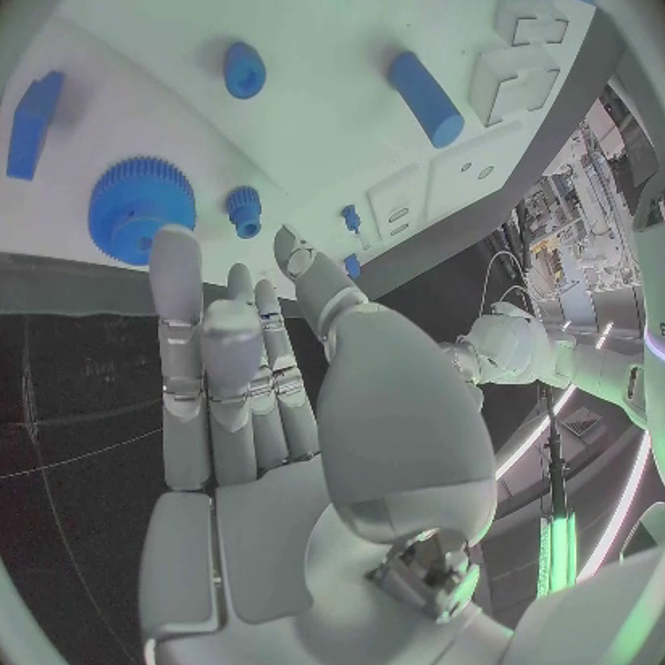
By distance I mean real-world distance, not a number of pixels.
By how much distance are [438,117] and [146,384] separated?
2.690ft

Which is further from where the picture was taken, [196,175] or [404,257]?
[404,257]

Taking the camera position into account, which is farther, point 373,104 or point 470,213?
point 470,213

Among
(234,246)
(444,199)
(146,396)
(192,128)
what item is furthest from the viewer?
(146,396)

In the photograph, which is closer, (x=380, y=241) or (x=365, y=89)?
(x=365, y=89)

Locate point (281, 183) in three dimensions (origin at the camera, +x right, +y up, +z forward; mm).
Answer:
(-31, 73, 119)

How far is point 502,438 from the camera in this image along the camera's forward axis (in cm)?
108.3

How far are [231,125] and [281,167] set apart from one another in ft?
0.130

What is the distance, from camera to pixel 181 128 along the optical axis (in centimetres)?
6.7

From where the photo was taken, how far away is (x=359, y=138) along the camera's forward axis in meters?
0.115

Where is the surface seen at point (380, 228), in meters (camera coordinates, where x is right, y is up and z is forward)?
(0.056, 0.098, 0.241)

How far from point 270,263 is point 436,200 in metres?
0.200

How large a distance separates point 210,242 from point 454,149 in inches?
8.75

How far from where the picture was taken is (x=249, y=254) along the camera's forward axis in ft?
0.622

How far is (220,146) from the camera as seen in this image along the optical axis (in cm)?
8.7

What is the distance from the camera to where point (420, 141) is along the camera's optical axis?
13.8cm

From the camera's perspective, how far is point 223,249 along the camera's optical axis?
16.5cm

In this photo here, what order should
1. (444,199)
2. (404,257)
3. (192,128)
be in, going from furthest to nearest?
(404,257) > (444,199) > (192,128)

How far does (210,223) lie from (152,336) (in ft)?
2.457

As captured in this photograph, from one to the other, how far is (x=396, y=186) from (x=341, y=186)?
54 mm

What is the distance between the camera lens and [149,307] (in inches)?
6.99

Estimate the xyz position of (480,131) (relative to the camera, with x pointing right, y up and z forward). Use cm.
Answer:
(13.6, 14.6, 13.9)

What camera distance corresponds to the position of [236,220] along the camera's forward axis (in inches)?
4.70
